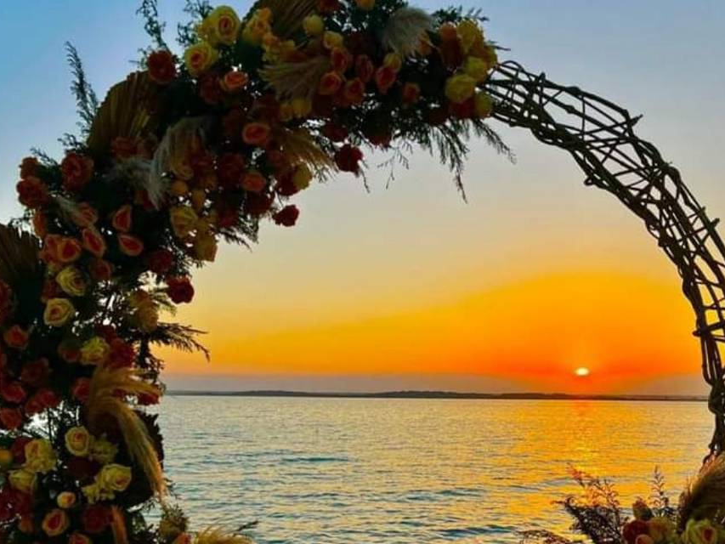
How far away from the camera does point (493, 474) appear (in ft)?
105

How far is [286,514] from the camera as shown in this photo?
21.3 metres

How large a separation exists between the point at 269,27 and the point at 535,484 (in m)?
28.6

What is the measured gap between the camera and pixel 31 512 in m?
2.41

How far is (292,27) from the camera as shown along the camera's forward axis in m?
2.57

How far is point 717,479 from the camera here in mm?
2492

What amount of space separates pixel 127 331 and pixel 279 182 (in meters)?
0.67

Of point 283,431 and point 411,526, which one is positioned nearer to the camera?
point 411,526

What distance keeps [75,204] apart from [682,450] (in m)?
47.2

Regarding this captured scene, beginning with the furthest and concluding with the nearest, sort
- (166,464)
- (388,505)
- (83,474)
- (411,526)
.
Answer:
1. (166,464)
2. (388,505)
3. (411,526)
4. (83,474)

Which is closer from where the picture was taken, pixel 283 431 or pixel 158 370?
pixel 158 370

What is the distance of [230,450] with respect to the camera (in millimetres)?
40348

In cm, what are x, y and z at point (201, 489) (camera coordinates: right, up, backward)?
(-497, -671, -2589)

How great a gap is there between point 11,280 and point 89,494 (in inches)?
27.3

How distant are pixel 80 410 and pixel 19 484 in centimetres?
26

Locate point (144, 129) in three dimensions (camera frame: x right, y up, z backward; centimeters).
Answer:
(-68, 44, -260)

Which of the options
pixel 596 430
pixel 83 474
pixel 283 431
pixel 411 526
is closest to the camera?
pixel 83 474

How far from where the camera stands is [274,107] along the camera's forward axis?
250 centimetres

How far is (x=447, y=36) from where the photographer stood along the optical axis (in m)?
2.53

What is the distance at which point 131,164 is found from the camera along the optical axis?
2514 mm

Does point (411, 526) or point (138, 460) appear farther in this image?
point (411, 526)

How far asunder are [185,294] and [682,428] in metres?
72.7

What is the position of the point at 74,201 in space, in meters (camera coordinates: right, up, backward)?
(-0.88, 0.22, -2.56)
